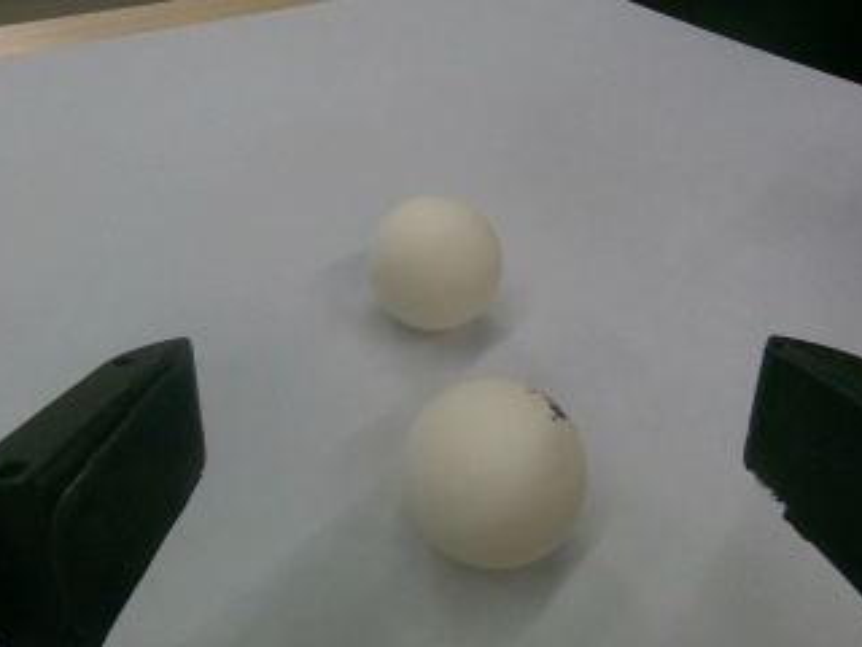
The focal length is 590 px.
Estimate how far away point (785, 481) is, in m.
0.07
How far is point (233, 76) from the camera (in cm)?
28.6
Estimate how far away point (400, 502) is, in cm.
13.9
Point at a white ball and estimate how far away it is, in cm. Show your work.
Position in the image: (494, 451)
Opposite edges: (495, 381), (495, 567)
Size in the image = 567 - 381 = 186 px
Actual size ≈ 3.6 cm
Distance = focal length × actual size / size in the image = 590 × 3.6 / 186 = 11.4 cm
